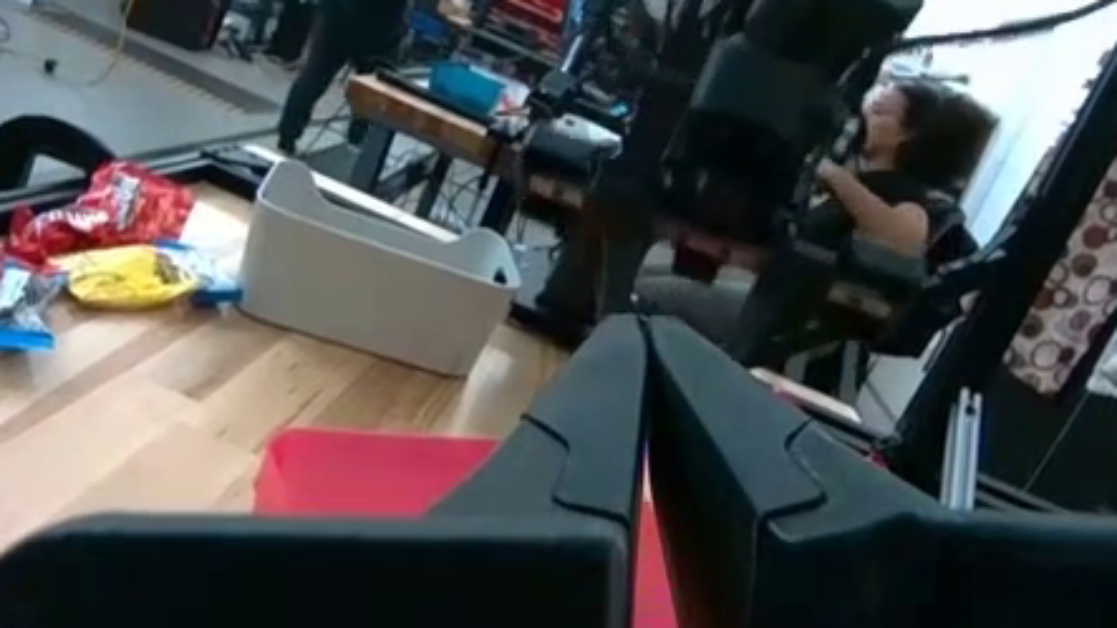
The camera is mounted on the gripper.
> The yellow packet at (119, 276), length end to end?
About 7.7 centimeters, I think.
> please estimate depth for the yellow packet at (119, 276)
Maybe 50.8 centimeters.
